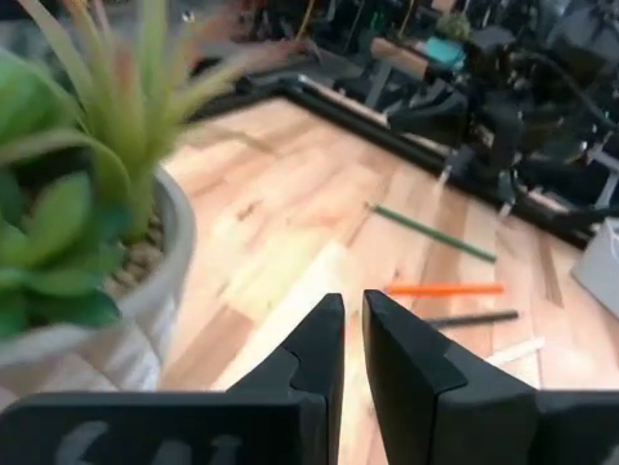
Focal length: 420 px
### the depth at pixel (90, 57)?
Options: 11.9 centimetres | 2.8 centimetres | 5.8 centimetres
11.9 centimetres

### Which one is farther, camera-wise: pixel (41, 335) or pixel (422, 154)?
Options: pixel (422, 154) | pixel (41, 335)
pixel (422, 154)

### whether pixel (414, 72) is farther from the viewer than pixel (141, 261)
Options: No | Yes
Yes

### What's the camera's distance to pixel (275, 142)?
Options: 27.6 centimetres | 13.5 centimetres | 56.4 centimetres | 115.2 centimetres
56.4 centimetres

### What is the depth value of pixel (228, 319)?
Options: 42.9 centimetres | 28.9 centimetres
28.9 centimetres

